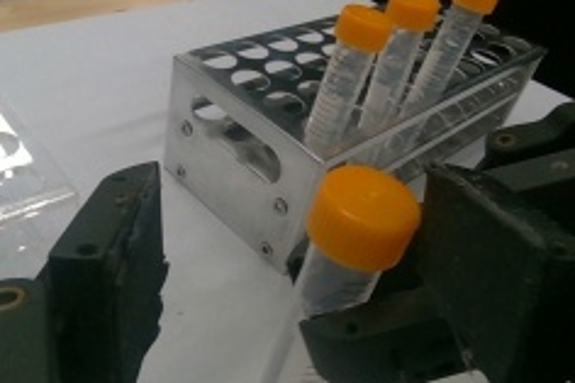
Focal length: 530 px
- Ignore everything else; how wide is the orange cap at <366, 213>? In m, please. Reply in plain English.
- The orange cap at <366, 213>: about 0.019m.
